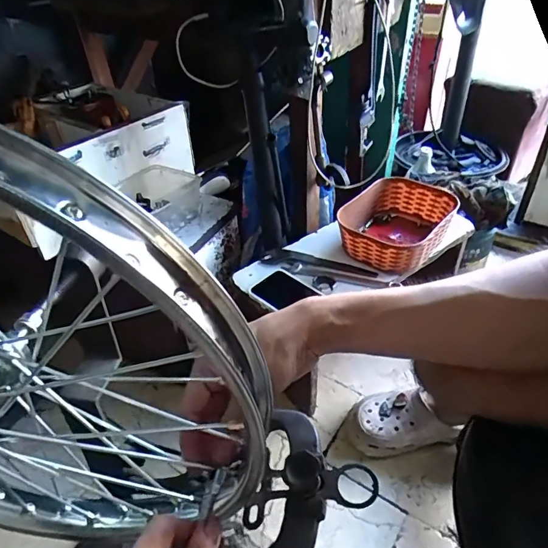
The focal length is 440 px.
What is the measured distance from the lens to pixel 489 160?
1286 millimetres

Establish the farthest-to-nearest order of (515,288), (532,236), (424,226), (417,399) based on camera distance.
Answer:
(532,236) > (424,226) > (417,399) > (515,288)

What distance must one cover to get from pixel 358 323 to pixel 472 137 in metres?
1.21

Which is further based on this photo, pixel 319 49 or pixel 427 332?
pixel 319 49

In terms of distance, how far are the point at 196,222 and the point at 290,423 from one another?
0.49 metres

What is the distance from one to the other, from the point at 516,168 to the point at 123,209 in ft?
4.88

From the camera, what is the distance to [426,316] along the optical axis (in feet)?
1.09

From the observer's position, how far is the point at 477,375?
35.3cm

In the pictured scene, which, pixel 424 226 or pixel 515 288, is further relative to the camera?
pixel 424 226

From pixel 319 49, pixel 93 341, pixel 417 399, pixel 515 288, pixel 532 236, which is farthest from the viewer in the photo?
pixel 532 236

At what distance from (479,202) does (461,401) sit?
63.0 cm

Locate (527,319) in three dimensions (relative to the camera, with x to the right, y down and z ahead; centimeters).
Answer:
(18.2, 3.3, 31.5)

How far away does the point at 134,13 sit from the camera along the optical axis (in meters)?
0.72

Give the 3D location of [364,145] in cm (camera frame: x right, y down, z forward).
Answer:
(17.4, -24.7, 84.0)

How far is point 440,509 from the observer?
68.3cm

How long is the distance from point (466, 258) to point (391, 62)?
1.354 ft

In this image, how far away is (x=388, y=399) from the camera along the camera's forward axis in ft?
2.53

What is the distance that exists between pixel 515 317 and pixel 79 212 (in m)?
0.29

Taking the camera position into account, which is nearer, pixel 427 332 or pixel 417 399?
pixel 427 332

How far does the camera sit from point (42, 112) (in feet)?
2.61

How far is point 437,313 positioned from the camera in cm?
33.0

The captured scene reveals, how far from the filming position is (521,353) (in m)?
0.32

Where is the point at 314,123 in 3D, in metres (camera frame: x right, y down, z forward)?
(0.065, -0.242, 0.699)
